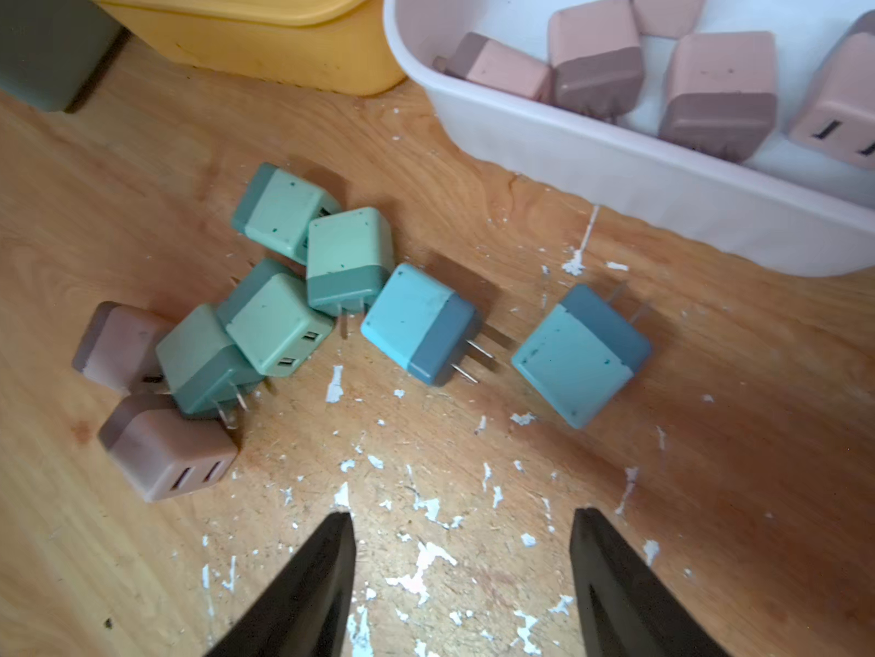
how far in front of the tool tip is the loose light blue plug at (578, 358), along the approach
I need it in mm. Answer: 68 mm
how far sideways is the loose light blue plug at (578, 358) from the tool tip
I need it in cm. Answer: 4.7 cm to the right
